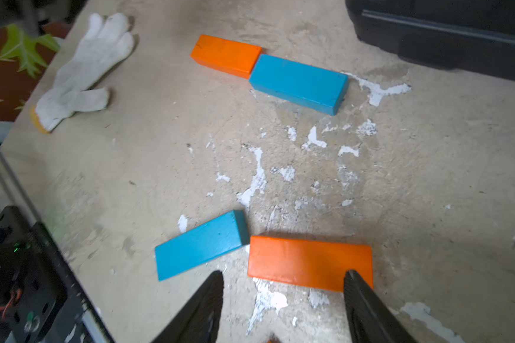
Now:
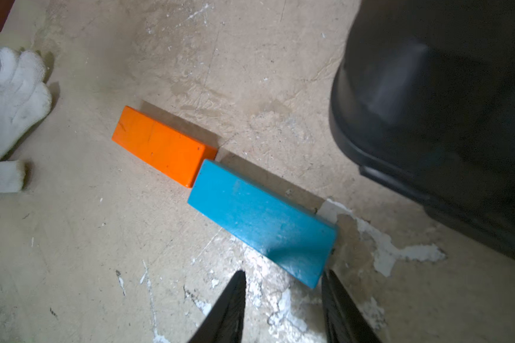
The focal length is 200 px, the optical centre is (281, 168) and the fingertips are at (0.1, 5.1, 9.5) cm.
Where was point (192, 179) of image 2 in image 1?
[251, 67]
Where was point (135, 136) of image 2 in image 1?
[209, 50]
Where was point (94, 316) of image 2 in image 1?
[168, 176]
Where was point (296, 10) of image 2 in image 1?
out of view
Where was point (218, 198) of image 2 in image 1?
[271, 73]
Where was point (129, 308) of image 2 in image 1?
[197, 165]
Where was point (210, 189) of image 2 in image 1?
[266, 69]
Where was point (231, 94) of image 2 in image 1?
[276, 23]
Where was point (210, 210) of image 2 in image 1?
[266, 83]
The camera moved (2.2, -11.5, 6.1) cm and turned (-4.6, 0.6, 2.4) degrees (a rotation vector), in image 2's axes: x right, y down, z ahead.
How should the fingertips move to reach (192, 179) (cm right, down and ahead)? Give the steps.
Same point in image 1: (251, 67)
Lens distortion: small, but non-square pixels can throw off triangulation
Estimated depth ≈ 13.0 cm
Right of the camera = (x - centre x) * depth / focal length = (192 - 281) * 13.0 / 200 = -5.8 cm
Down from the camera = (y - centre y) * depth / focal length = (179 - 168) * 13.0 / 200 = 0.7 cm
From the fingertips = (right, down, depth) - fingertips = (-5.8, 0.7, 13.0) - (0.1, 5.1, 9.5) = (-5.9, -4.4, 3.5) cm
Would closing now pinch that exact spot? no
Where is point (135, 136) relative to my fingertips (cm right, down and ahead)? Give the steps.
Same point in image 1: (209, 50)
Lens distortion: small, but non-square pixels can throw off triangulation
Estimated depth ≈ 15.2 cm
Right of the camera ≈ -11.2 cm
Down from the camera ≈ -2.3 cm
From the fingertips = (right, down, depth) - fingertips = (-11.2, -2.3, 15.2) - (0.1, 5.1, 9.5) = (-11.3, -7.4, 5.7) cm
Would closing now pinch that exact spot? no
